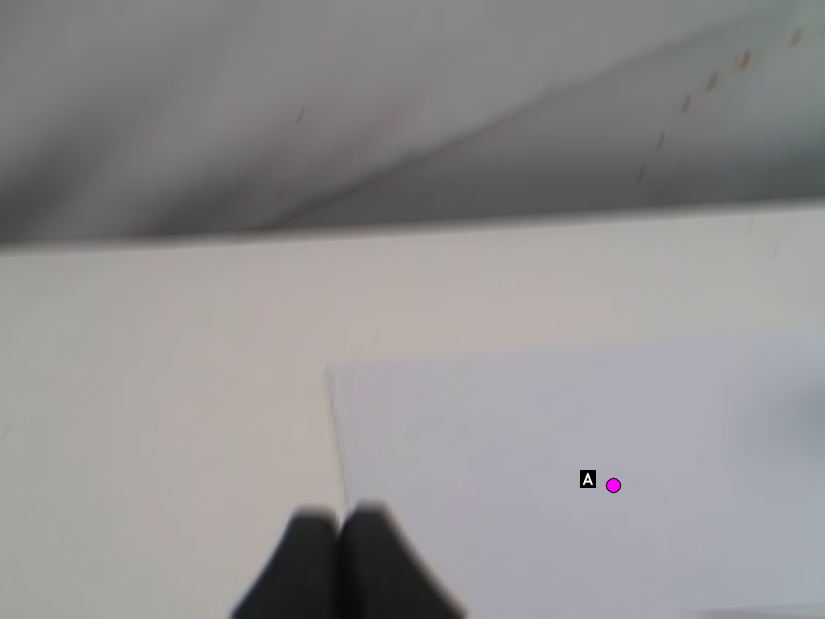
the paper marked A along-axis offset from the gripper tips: 29.9 cm.
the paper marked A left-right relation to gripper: Right.
